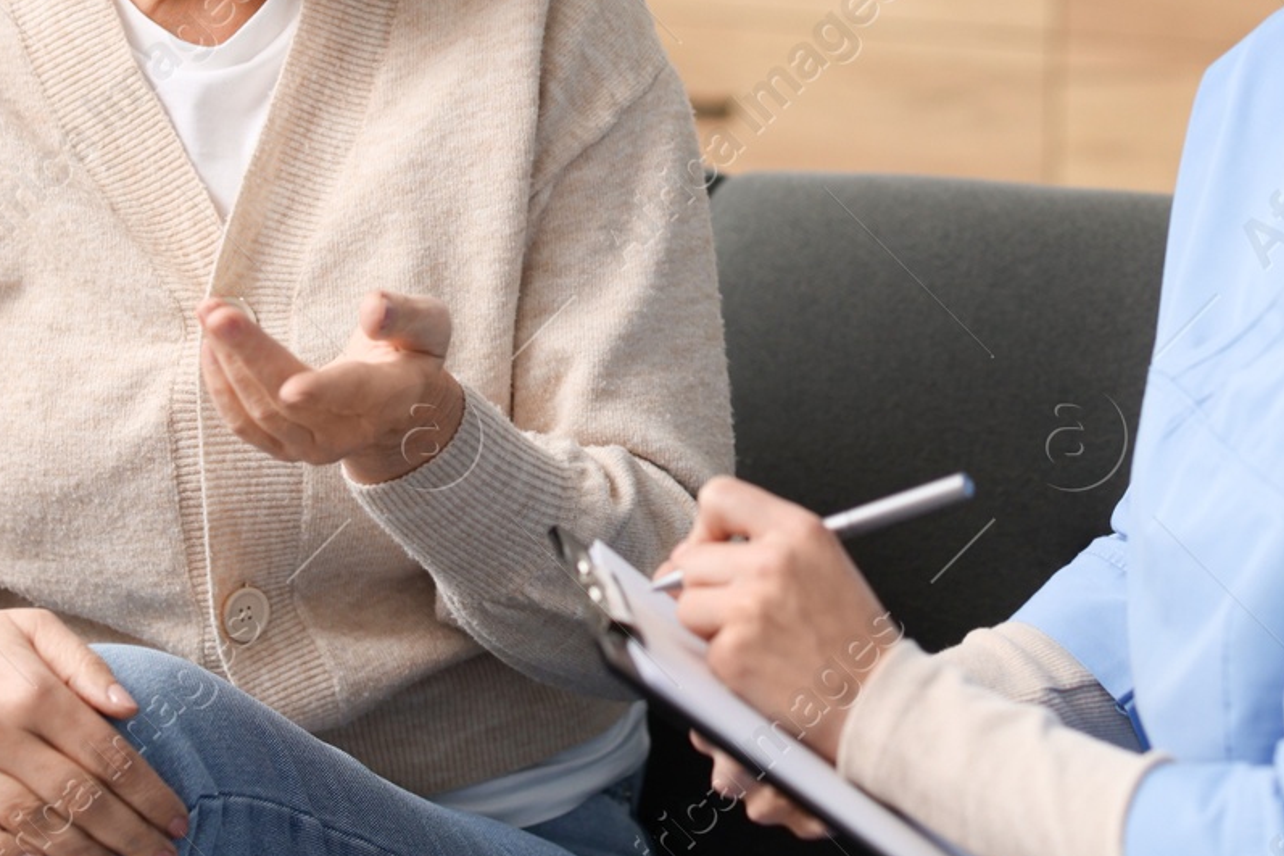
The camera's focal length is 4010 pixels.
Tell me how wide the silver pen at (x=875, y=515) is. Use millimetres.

10 millimetres.

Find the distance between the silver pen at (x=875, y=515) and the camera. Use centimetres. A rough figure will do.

170 centimetres.

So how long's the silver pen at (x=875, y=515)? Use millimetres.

140 millimetres.

